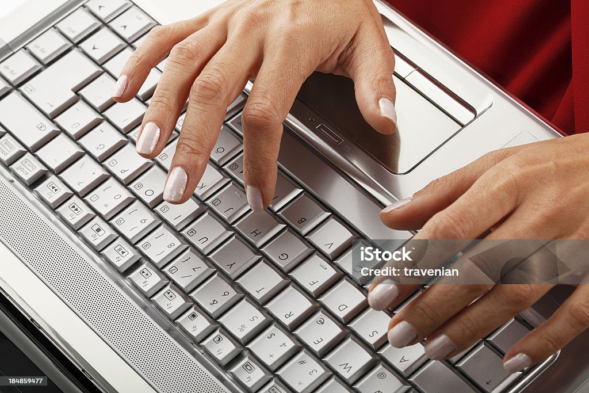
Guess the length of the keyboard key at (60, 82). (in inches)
1.4 in
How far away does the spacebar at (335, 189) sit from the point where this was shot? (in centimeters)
44.2 cm
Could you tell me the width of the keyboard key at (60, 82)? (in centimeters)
2.3 cm
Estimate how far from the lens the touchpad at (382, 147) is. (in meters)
0.453 m
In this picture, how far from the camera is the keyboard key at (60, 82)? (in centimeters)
46.9 cm
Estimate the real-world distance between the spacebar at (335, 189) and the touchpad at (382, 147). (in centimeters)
3.4 cm
